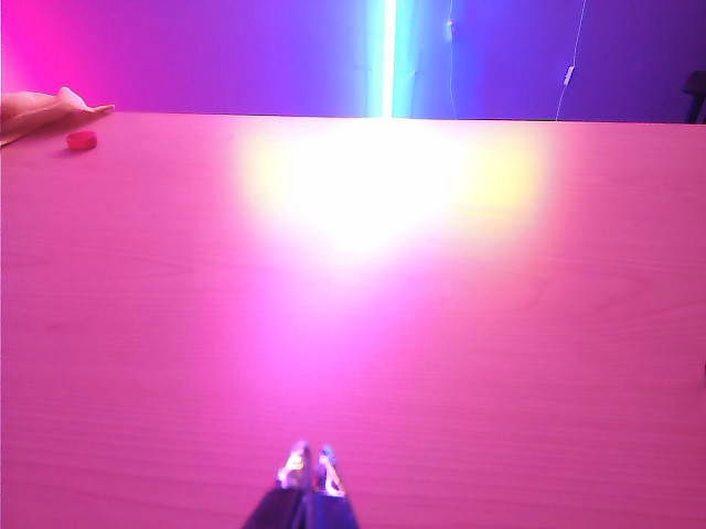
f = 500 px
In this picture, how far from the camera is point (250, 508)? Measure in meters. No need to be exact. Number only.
0.23
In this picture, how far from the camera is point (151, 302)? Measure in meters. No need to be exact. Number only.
0.36
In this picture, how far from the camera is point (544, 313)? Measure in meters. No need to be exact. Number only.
0.34
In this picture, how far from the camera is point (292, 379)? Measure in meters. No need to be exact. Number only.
0.29
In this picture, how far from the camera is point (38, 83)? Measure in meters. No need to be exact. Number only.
1.74
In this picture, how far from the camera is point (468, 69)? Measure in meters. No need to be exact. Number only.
1.79
